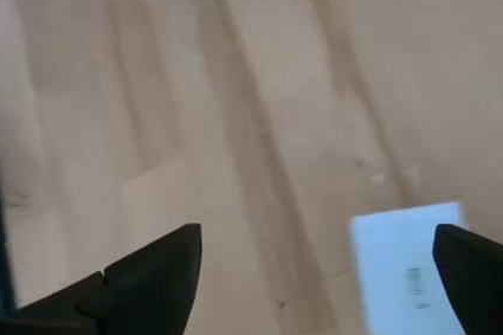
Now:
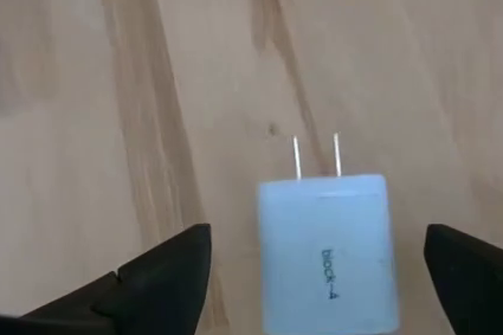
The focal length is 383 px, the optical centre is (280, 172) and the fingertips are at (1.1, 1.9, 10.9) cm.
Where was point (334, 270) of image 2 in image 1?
[422, 285]
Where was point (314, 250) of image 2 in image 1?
[401, 269]
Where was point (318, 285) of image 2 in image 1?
[409, 297]
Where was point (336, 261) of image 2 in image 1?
[423, 277]
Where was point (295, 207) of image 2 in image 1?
[383, 236]
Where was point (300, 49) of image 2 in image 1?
[374, 88]
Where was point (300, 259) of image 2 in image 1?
[390, 277]
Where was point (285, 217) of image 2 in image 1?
[376, 244]
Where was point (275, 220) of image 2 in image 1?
[366, 245]
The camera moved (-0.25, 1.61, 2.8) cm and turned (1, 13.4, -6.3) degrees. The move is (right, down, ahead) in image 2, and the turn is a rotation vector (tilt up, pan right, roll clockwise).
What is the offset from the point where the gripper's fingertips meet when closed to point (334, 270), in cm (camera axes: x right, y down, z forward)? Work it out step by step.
In image 1: (422, 285)
Lens distortion: small
Corrected for the turn = (422, 285) rotated by (-1, -13.4, 6.3) degrees = (315, 296)
Parallax in y = 296 − 270 = 26 px
Pixels from centre = 296 − 172 = 124 px
Depth = (focal length × move down − pixels from centre × move ahead) ÷ parallax = (383 × 1.61 − 124 × 2.8) ÷ 26 = (616.63 − 347.2) ÷ 26 = 269.43 ÷ 26 = 10.4 cm
Right of the camera = (x − centre x) × depth ÷ focal length = (334 − 280) × 10.4 ÷ 383 = 1.5 cm
Down from the camera = (y − centre y) × depth ÷ focal length = (270 − 172) × 10.4 ÷ 383 = 2.7 cm
From the fingertips = (right, down, depth) − fingertips = (1.5, 2.7, 10.4) − (1.1, 1.9, 10.9) = (0.4, 0.8, -0.5) cm
Between the fingers? yes
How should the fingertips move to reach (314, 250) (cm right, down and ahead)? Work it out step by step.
In image 1: (401, 269)
Lens distortion: small
Corrected for the turn = (401, 269) rotated by (-1, -13.4, 6.3) degrees = (297, 279)
Parallax in y = 279 − 250 = 29 px
Pixels from centre = 279 − 172 = 107 px
Depth = (focal length × move down − pixels from centre × move ahead) ÷ parallax = (383 × 1.61 − 107 × 2.8) ÷ 29 = (616.63 − 299.6) ÷ 29 = 317.03 ÷ 29 = 10.9 cm
Right of the camera = (x − centre x) × depth ÷ focal length = (314 − 280) × 10.9 ÷ 383 = 1.0 cm
Down from the camera = (y − centre y) × depth ÷ focal length = (250 − 172) × 10.9 ÷ 383 = 2.2 cm
From the fingertips = (right, down, depth) − fingertips = (1.0, 2.2, 10.9) − (1.1, 1.9, 10.9) = (-0.1, 0.3, 0.0) cm
Between the fingers? yes
